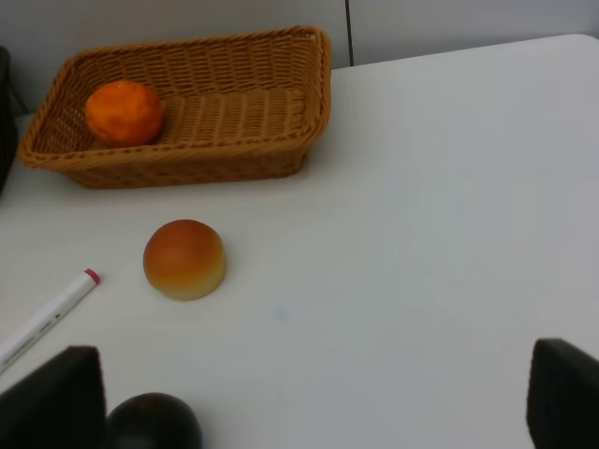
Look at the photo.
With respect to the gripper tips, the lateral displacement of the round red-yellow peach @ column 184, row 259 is 3.6 in to the left.
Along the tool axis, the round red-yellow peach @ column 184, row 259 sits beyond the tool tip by 11.6 in.
